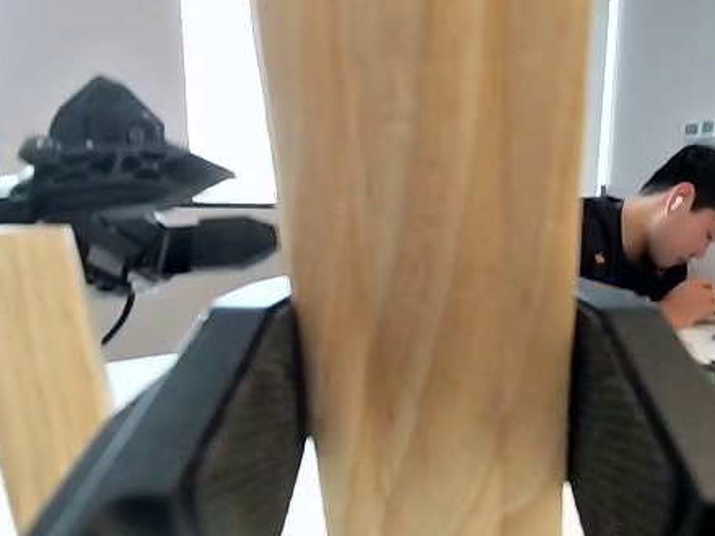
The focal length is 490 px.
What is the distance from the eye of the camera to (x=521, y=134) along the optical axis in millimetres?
63

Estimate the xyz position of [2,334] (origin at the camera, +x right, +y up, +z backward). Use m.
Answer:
(-0.126, -0.024, -0.195)

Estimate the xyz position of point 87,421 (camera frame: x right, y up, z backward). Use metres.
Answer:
(-0.103, -0.059, -0.206)

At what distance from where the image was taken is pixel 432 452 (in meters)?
0.08

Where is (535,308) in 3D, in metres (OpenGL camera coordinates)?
(0.025, -0.006, -0.067)

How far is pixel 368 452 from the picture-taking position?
0.08 meters

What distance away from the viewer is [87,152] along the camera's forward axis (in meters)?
0.26

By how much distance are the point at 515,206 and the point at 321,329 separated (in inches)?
1.32

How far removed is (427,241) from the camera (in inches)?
2.63

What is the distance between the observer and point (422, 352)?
2.80 inches

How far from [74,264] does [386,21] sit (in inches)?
6.91

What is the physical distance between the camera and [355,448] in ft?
0.26

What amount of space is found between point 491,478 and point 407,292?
34mm

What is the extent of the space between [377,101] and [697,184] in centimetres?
114.7

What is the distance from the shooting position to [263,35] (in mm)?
69

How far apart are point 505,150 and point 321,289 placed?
3.2 cm

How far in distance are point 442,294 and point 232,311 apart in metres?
0.03

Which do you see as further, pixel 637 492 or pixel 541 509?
pixel 541 509

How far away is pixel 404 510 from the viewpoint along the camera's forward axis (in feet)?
0.26
